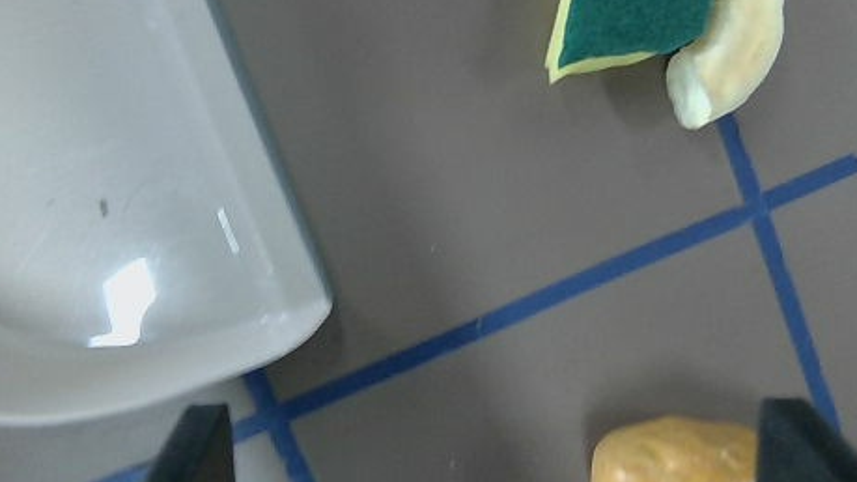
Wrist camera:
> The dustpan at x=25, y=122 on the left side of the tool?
Yes
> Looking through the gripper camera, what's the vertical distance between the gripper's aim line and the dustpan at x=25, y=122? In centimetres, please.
up by 2.8
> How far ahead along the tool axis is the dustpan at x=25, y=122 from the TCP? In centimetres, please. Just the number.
19.7
